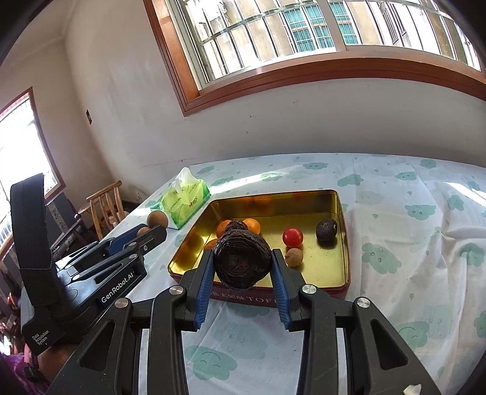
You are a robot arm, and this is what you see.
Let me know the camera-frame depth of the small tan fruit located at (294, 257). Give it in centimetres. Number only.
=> 23.4
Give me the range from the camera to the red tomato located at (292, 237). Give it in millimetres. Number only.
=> 260
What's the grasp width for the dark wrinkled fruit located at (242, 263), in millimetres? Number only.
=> 37
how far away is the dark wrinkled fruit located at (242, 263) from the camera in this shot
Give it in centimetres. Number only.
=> 11.0
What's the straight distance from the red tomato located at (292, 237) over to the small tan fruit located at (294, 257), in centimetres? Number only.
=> 3.5
